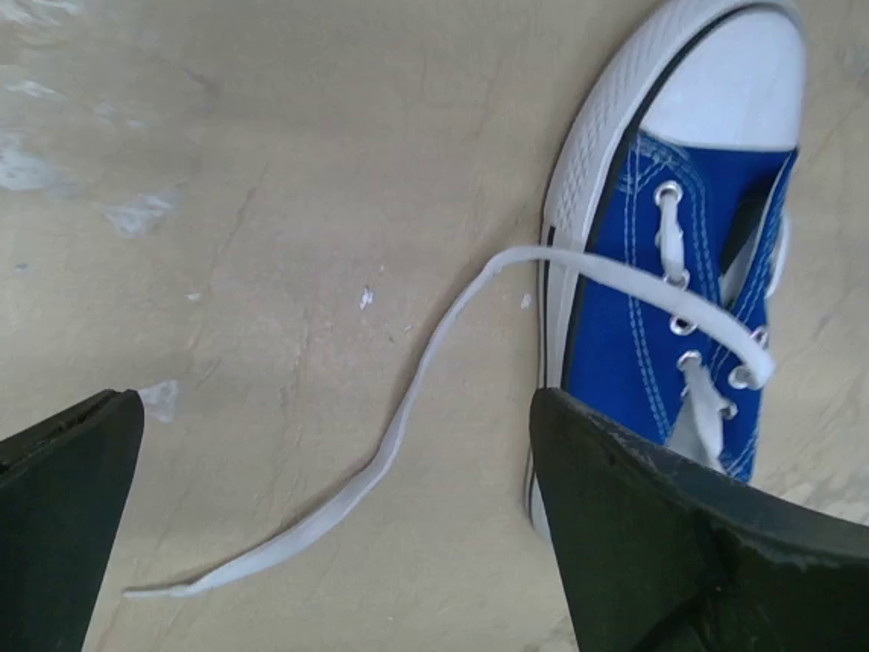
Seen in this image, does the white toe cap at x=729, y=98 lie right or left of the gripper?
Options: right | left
right
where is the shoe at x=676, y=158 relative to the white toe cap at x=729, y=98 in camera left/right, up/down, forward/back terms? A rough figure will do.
Left by 16 millimetres / down by 20 millimetres / forward by 5 millimetres
